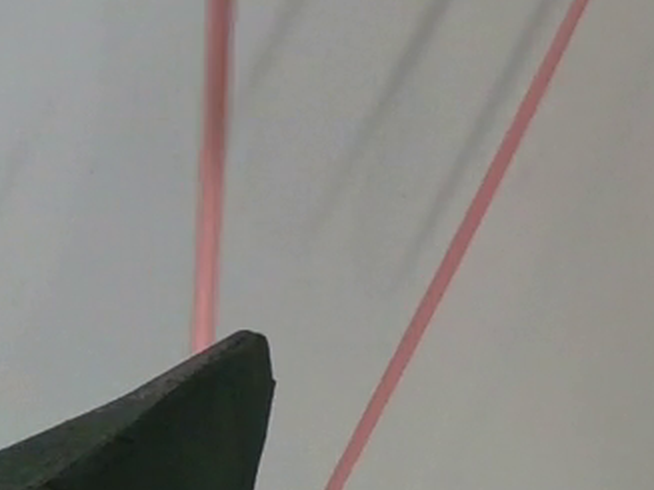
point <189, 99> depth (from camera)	315 mm.
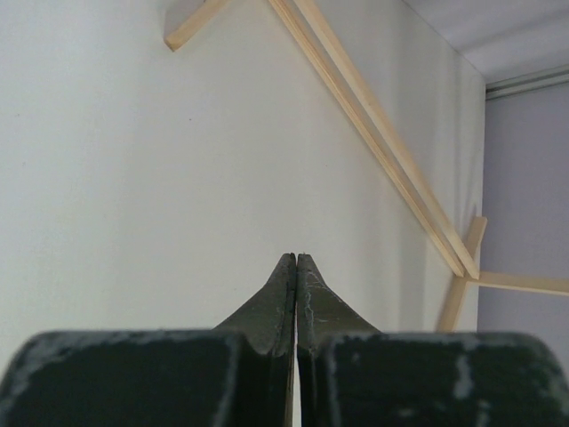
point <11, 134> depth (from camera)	262 mm.
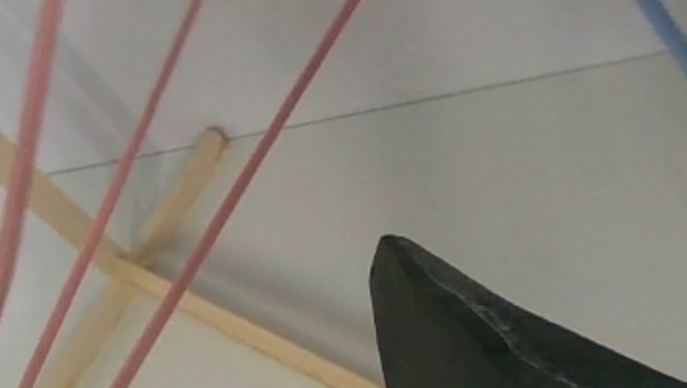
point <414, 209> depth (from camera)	626 mm.
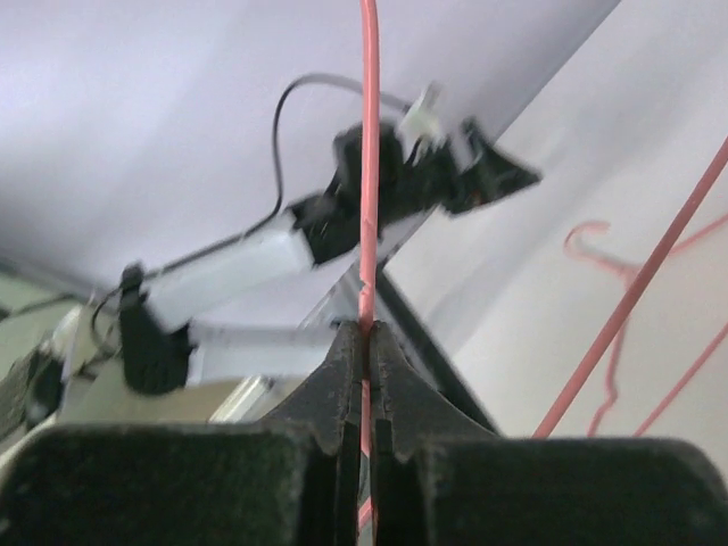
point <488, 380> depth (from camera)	650 mm.
